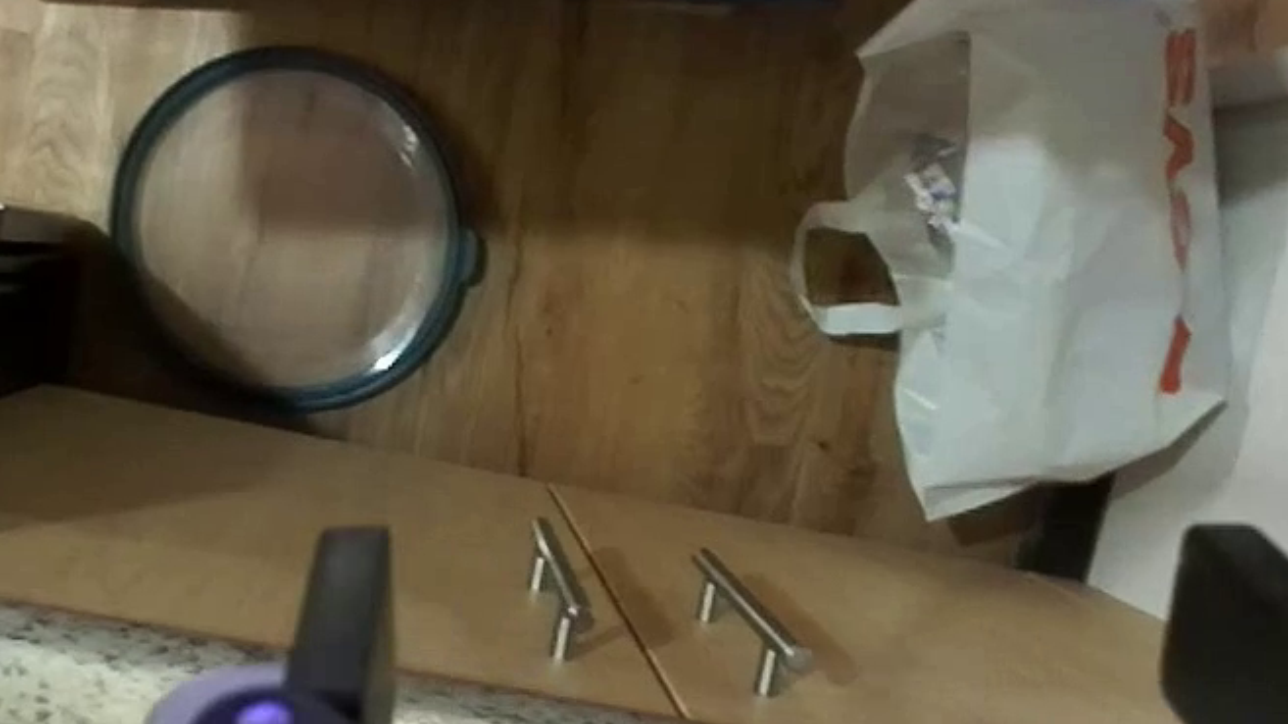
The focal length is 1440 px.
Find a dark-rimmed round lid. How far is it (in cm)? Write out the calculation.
Location: (293, 230)
Edges: (195, 71), (400, 379)
Size in the image = √((400 − 195)² + (379 − 71)²) = 370 px
Physical size ≈ 31.9 cm
Distance from the camera = focal length × physical size / size in the image = 1440 × 31.9 / 370 = 124.2 cm
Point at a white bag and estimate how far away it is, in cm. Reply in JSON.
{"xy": [1071, 230], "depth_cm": 102.4}
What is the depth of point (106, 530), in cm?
64.7
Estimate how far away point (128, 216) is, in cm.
125.2
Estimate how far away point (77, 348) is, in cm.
127.7
